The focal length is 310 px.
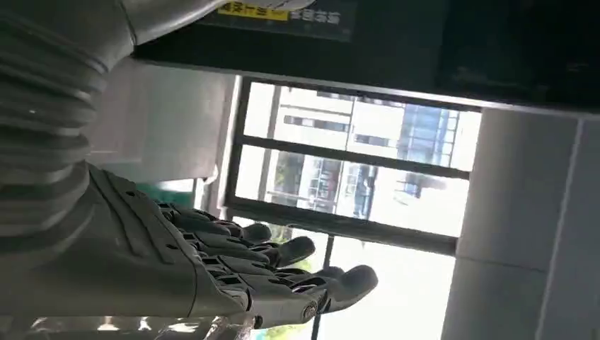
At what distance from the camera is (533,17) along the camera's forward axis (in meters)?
0.325

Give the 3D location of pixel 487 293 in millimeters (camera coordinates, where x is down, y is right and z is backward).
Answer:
(721, 1111, -1808)

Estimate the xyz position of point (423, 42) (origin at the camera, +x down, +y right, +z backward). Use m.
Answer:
(-0.149, 0.140, -0.347)

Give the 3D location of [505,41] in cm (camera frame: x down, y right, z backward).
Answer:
(-14.3, 22.4, -33.1)

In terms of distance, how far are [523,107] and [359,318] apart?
2115 mm

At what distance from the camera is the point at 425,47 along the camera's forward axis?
0.347 m

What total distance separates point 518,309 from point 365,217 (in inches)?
40.71

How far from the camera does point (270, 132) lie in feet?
7.552

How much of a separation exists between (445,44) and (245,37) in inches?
9.25

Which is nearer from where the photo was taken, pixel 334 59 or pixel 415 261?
pixel 334 59

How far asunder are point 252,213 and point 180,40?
191.5 cm

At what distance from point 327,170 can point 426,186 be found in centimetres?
69.6

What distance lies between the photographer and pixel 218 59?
0.387m

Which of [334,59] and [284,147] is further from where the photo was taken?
[284,147]

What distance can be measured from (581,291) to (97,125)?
2.332 m

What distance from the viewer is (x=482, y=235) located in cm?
180.4

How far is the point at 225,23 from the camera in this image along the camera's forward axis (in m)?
0.382

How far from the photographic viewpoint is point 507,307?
178.5 centimetres

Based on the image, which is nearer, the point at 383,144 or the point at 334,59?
the point at 334,59

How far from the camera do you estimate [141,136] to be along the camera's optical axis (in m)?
0.455

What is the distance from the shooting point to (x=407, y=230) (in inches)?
83.85
